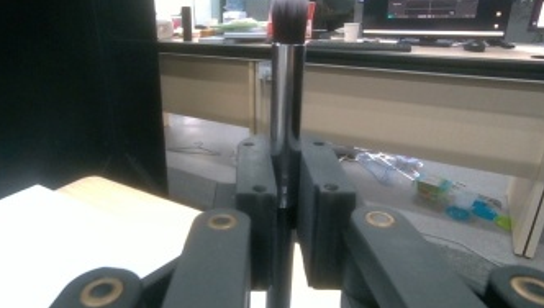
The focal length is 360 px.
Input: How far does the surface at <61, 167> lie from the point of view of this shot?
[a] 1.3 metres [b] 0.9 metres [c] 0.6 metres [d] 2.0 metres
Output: [a]
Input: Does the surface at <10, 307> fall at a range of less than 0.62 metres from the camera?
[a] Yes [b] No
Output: [a]
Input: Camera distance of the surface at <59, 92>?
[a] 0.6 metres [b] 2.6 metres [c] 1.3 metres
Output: [c]
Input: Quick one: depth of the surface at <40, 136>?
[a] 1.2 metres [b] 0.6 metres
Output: [a]
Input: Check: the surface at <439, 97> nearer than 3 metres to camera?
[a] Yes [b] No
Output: [a]
